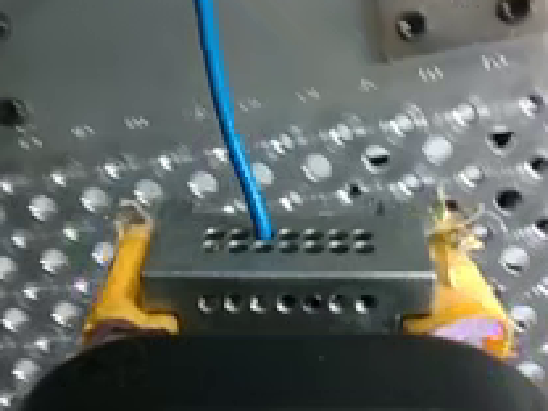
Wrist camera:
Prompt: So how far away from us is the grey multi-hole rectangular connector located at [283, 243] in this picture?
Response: Roughly 4.8 inches from the viewpoint.

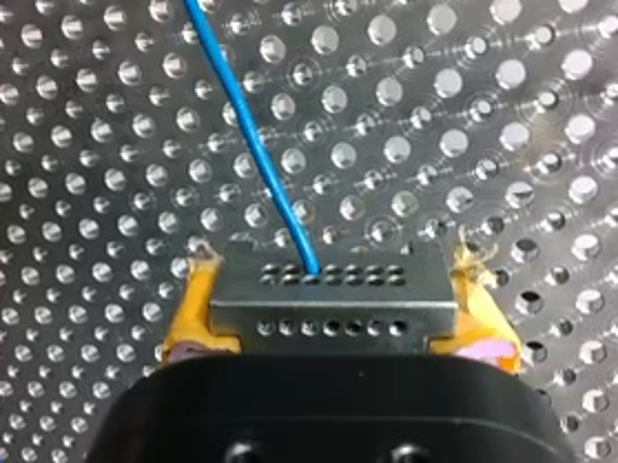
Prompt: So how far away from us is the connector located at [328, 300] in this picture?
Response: Roughly 4.5 inches from the viewpoint.

